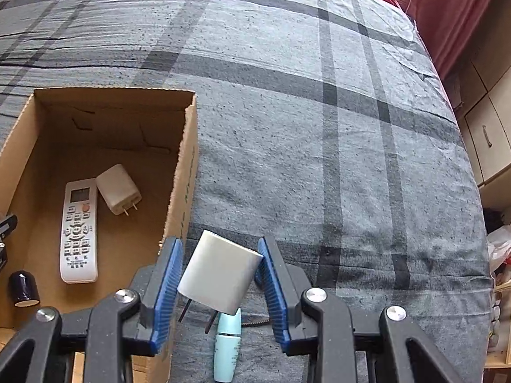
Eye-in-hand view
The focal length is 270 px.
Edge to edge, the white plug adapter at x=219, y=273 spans 2.7 cm.
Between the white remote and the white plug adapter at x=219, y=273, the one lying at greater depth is the white remote.
